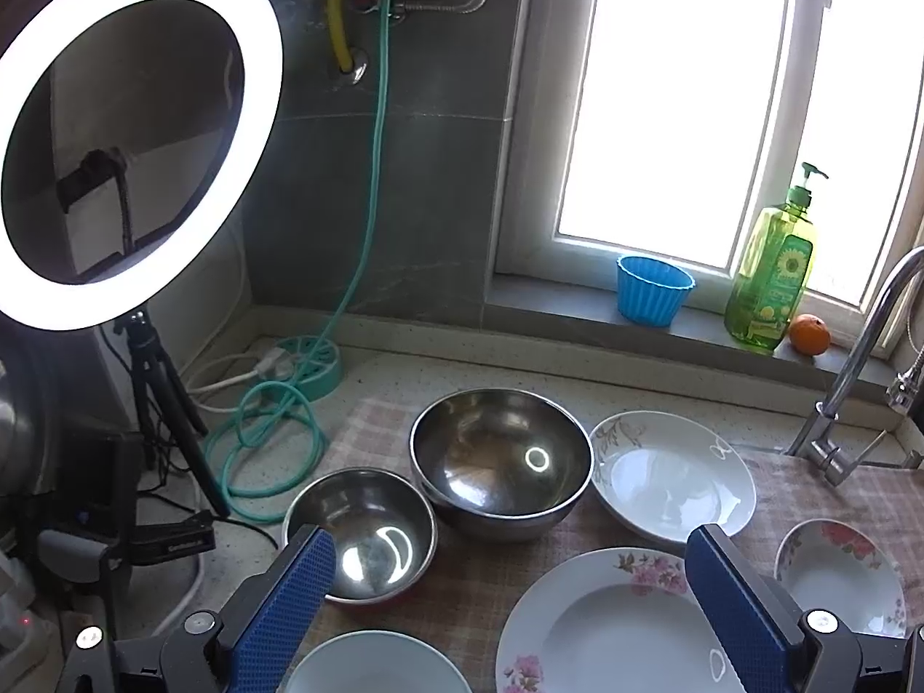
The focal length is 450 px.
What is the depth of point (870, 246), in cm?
61.9
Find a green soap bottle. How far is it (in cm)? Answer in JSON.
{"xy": [770, 280], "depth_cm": 52.7}
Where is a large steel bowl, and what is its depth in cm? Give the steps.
Location: (503, 464)
Edges: (412, 465), (593, 465)
Size in the image = 593 - 412 = 181 px
Physical size ≈ 14.2 cm
Distance from the camera = focal length * physical size / size in the image = 450 * 14.2 / 181 = 35.3 cm
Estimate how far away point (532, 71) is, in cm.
48.2
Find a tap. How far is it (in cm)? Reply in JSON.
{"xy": [810, 444], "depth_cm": 47.5}
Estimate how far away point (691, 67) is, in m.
0.47
